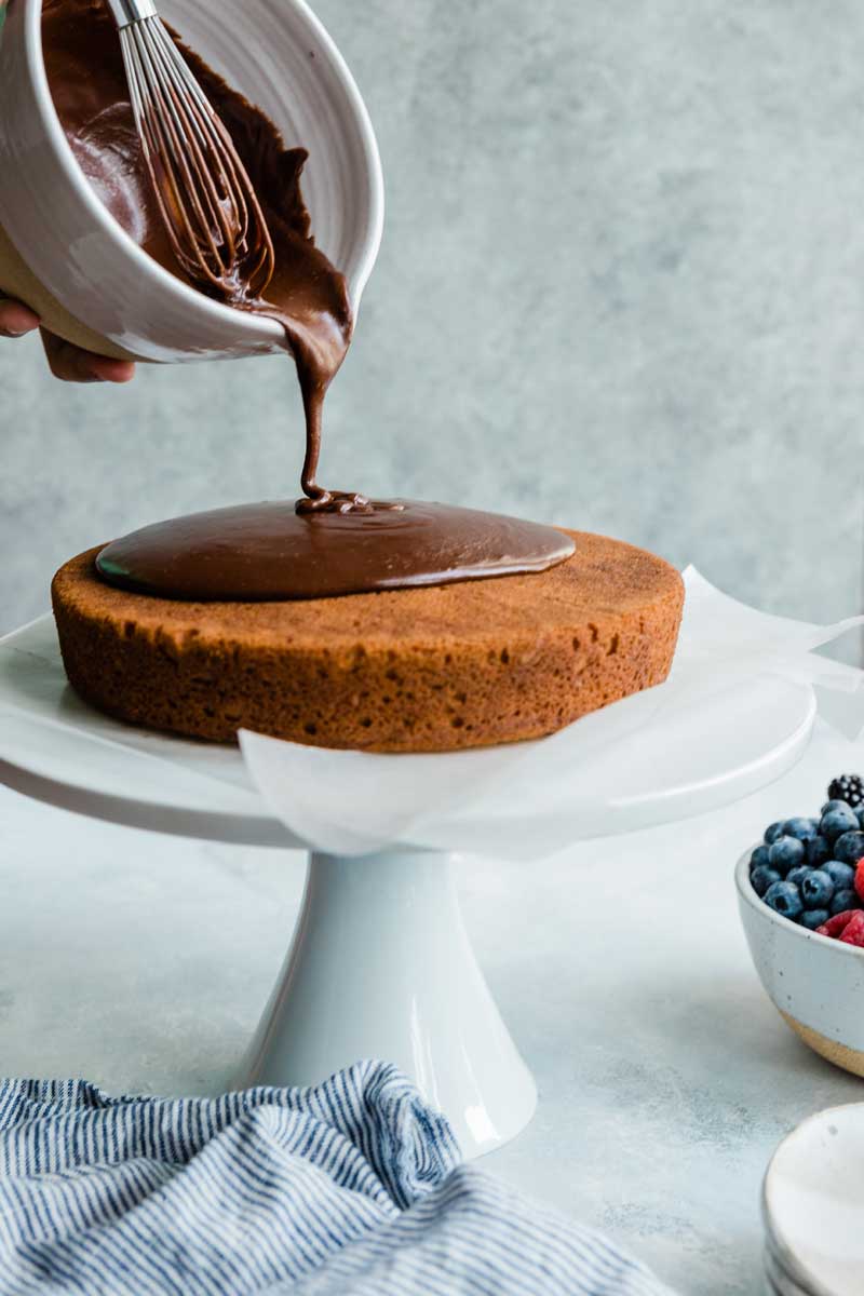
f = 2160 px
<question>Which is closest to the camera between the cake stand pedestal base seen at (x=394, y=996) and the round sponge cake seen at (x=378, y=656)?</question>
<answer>the round sponge cake</answer>
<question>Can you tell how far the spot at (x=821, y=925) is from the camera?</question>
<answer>Roughly 82.9 cm.</answer>
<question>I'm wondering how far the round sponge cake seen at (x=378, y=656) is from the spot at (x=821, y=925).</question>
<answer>approx 22.4 cm</answer>
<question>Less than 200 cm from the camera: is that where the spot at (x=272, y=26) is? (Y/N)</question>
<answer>Y</answer>
